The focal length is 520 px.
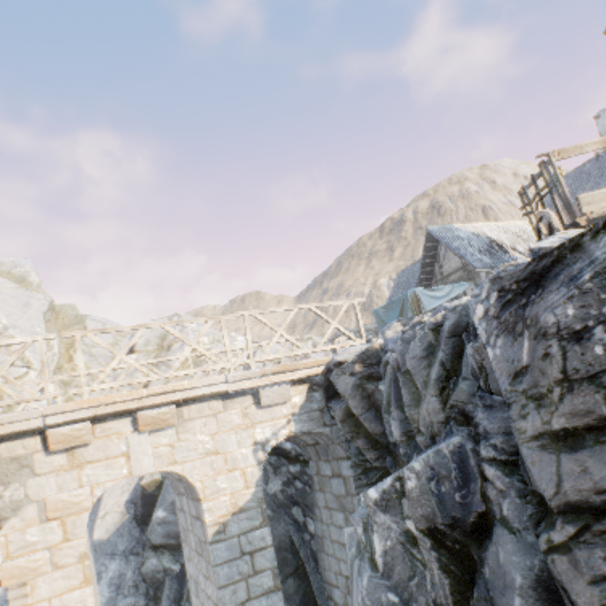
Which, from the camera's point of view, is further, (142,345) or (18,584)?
(142,345)

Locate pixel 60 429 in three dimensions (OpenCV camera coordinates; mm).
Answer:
(-3909, 2091, 8856)

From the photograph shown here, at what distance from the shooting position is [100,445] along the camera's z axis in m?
9.21

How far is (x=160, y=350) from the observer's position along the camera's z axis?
105ft

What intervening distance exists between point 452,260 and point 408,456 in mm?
17427

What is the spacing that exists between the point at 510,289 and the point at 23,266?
34425 millimetres

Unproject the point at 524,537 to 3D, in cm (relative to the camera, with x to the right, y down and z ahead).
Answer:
(241, 254, 530)

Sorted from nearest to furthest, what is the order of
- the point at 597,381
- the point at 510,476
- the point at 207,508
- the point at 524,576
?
the point at 597,381, the point at 524,576, the point at 510,476, the point at 207,508

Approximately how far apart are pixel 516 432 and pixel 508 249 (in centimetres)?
2048

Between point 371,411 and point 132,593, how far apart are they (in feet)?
50.0

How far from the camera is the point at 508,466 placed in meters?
5.69

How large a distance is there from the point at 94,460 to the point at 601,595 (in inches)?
307

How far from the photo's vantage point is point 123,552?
2053cm

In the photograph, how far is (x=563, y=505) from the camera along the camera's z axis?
15.4ft

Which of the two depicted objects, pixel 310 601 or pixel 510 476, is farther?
pixel 310 601

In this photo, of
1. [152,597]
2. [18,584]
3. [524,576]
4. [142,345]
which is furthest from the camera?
[142,345]

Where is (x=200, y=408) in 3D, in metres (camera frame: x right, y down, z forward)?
(-1.87, 2.01, 9.93)

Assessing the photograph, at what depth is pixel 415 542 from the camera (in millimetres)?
6786

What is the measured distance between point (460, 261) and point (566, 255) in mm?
19262

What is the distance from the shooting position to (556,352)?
4.84 metres

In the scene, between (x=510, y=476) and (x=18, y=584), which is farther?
(x=18, y=584)

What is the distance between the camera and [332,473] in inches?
451

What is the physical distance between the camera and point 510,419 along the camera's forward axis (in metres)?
5.68
